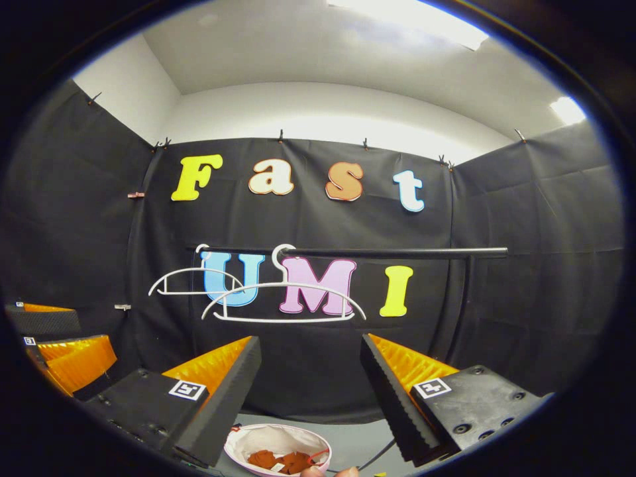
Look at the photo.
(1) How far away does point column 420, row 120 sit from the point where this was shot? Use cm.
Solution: 161.9
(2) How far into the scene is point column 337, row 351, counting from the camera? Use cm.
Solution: 87.7
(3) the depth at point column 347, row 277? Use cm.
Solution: 94.4
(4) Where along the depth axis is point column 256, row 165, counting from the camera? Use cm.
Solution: 102.1
